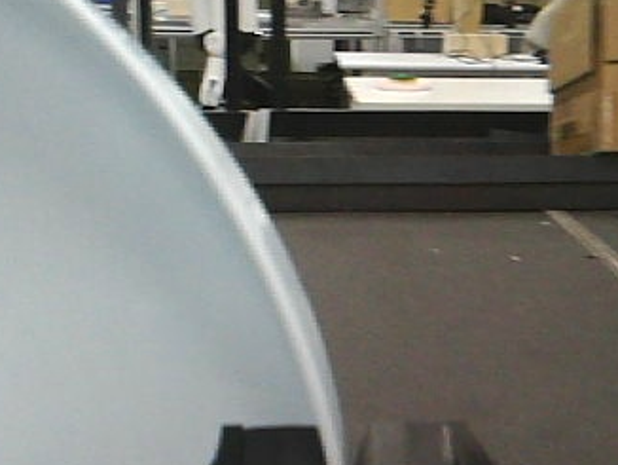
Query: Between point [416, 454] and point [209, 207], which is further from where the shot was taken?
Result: Of the pair point [209, 207] and point [416, 454], the one farther out is point [209, 207].
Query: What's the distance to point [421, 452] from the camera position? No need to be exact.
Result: Measured from the camera, point [421, 452] is 10 cm away.
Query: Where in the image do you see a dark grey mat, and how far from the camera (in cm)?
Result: [565, 380], 81 cm
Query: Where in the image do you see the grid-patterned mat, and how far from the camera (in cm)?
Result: I can't answer that: there isn't a grid-patterned mat in the photo.
